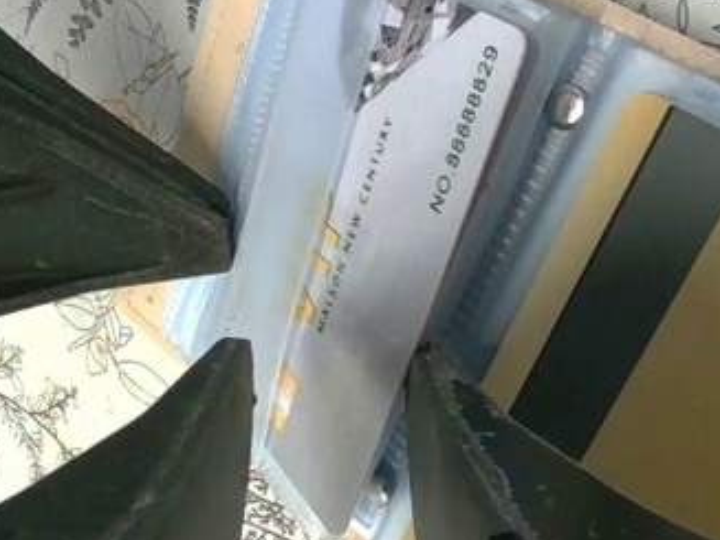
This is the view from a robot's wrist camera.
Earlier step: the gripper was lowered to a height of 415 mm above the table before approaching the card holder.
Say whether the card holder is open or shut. open
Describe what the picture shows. Dark gripper fingers reach over an open card holder with clear plastic sleeves holding a silver card and a gold card with a dark stripe, on a surface with a plant pattern.
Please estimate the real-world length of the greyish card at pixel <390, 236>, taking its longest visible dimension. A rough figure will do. About 9 cm
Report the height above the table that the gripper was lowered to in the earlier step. 415 mm
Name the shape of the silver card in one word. rectangular
